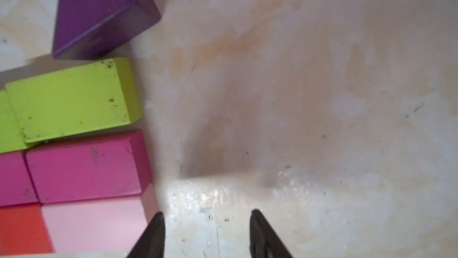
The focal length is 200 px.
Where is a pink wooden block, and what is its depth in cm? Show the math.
Position in the image: (98, 225)
Endpoints: (98, 200), (107, 251)
Size in pixels = √((107 - 98)² + (251 - 200)²) = 52 px
Physical size ≈ 2.9 cm
Depth = focal length · physical size / size in pixels = 200 · 2.9 / 52 = 11.2 cm
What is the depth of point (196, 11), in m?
0.097
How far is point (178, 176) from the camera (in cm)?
11.5
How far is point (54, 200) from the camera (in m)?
0.110
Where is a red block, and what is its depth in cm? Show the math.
Position in the image: (0, 231)
Endpoints: (0, 207), (5, 255)
Size in pixels = √((5 - 0)² + (255 - 207)²) = 48 px
Physical size ≈ 2.9 cm
Depth = focal length · physical size / size in pixels = 200 · 2.9 / 48 = 12.1 cm
